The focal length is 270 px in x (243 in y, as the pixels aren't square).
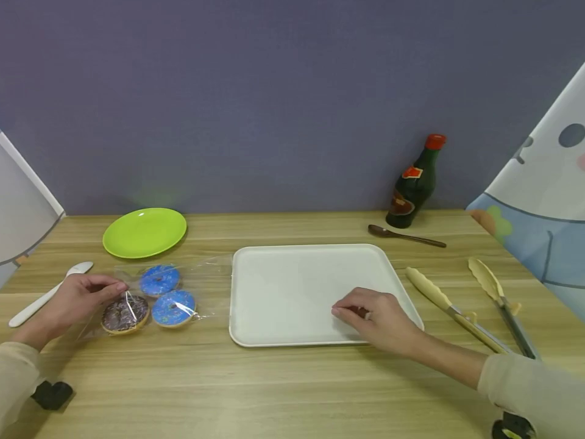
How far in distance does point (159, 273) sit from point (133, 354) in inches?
5.61

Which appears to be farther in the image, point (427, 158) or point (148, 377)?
point (427, 158)

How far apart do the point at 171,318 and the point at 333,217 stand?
1.424 feet

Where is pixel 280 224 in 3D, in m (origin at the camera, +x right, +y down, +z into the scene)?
(-0.028, 0.013, 0.647)

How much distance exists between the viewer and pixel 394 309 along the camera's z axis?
381 millimetres

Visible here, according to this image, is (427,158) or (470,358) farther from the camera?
(427,158)

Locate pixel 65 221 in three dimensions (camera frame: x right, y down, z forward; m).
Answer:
(-0.545, 0.006, 0.604)

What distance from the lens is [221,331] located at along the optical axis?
0.422 metres

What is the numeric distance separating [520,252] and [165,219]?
0.743m

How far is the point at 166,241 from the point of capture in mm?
552

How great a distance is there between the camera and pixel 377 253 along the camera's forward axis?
0.563 meters

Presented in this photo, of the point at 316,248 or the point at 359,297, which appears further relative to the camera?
the point at 316,248

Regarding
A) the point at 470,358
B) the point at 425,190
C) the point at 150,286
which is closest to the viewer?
the point at 470,358

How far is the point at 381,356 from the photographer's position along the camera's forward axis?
0.418m

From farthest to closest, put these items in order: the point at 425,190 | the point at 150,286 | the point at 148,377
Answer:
the point at 425,190, the point at 150,286, the point at 148,377

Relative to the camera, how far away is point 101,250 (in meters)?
0.538

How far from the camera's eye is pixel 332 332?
429mm

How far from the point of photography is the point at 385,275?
52.1cm

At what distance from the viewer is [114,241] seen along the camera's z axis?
0.527m

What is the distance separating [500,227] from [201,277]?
2.122 ft

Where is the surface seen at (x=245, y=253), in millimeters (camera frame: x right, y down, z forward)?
(-95, 76, 541)

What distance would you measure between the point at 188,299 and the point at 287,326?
0.552 feet

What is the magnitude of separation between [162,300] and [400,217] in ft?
1.736
